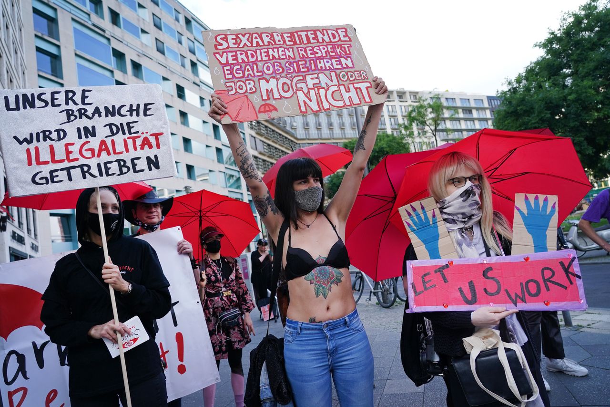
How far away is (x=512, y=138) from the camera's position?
253 cm

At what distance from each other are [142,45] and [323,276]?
3435 cm

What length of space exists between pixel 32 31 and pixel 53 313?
87.9 feet

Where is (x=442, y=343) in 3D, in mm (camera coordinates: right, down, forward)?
(709, 725, 2023)

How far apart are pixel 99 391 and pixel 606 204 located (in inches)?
177

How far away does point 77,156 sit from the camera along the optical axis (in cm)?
246

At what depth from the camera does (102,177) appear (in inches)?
96.0

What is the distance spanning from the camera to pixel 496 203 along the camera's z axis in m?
2.65

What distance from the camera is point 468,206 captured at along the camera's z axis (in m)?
2.15

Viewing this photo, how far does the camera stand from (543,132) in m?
2.98

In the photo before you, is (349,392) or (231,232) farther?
(231,232)

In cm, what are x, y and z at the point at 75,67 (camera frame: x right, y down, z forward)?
(-1448, -854, 2469)

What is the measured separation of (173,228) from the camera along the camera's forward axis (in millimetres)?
3643

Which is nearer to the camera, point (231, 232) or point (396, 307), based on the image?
point (231, 232)

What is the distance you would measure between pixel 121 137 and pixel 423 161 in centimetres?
197

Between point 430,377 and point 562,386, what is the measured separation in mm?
2050

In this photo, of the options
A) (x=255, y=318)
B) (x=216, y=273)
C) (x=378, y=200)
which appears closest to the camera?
(x=378, y=200)

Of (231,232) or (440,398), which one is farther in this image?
(231,232)

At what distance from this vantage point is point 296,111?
101 inches

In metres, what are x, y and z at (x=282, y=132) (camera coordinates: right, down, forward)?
(-3.20, -9.98, 55.38)

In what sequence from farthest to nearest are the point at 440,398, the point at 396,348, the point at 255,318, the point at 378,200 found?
the point at 255,318
the point at 396,348
the point at 440,398
the point at 378,200

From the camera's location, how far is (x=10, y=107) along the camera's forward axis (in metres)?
2.43

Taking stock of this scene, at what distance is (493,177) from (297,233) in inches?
55.8
